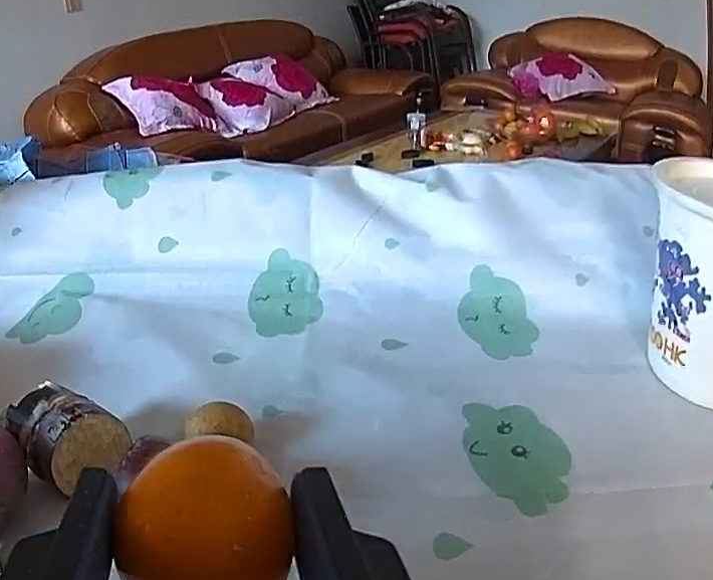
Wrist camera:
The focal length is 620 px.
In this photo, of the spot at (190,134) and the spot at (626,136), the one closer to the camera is the spot at (190,134).
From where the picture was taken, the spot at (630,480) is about 22 cm away.
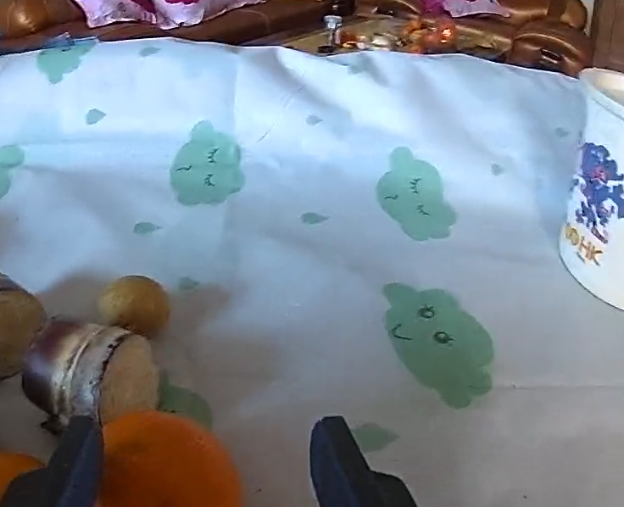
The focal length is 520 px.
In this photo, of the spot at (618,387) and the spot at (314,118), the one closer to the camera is the spot at (618,387).
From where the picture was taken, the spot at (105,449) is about 11 cm away.
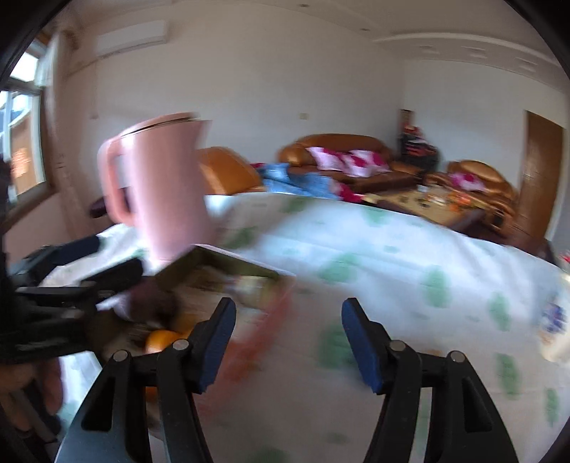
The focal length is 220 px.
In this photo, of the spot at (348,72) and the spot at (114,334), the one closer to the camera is the spot at (114,334).
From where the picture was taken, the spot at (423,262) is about 27 cm away.
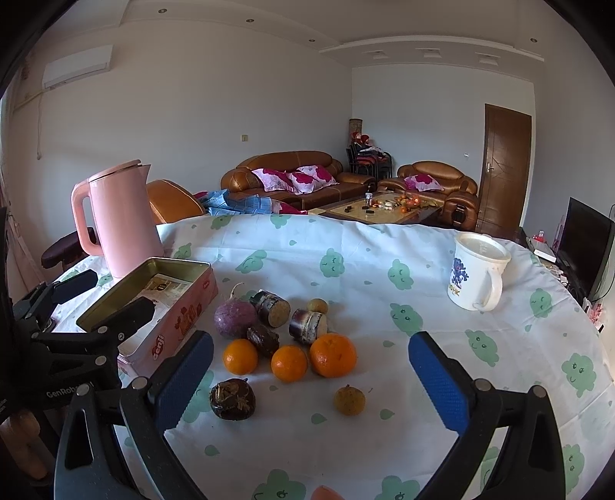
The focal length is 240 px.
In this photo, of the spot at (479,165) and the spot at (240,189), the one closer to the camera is the spot at (240,189).
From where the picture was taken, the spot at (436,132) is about 315 cm away.
